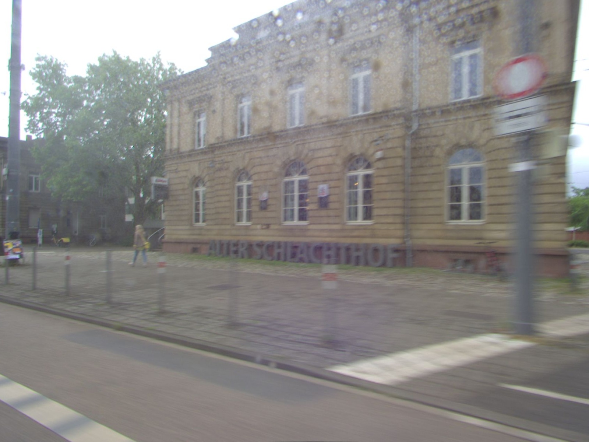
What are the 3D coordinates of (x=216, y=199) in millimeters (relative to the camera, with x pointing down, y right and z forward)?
(-1122, -4220, 19876)

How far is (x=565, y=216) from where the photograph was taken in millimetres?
10997

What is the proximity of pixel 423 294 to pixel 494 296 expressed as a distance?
5.51 feet

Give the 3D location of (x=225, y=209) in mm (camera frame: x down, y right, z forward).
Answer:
(-609, -3632, 19414)

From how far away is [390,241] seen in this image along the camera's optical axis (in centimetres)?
1394

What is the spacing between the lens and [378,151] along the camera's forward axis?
14341 mm

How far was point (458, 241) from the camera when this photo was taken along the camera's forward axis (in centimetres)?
1288

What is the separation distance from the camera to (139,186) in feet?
148

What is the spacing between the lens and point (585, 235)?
47.0 meters

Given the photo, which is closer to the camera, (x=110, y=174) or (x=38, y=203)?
(x=110, y=174)

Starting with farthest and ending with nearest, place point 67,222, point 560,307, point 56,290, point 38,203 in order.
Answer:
point 67,222
point 38,203
point 56,290
point 560,307

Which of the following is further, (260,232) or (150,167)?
(150,167)

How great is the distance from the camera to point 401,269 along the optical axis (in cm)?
1331

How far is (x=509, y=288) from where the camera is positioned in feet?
31.1

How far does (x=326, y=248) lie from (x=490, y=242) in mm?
6155

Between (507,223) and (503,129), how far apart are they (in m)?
8.09

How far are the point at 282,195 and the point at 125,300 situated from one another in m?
10.3

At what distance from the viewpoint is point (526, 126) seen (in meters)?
4.93

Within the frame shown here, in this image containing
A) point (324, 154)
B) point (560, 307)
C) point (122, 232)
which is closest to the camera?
point (560, 307)

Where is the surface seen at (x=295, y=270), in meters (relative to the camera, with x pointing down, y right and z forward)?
(1.77, 0.03, 13.54)

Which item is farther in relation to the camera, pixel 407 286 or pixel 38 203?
pixel 38 203

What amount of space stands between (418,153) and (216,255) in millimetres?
11094

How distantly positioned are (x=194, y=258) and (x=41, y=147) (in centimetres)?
2874
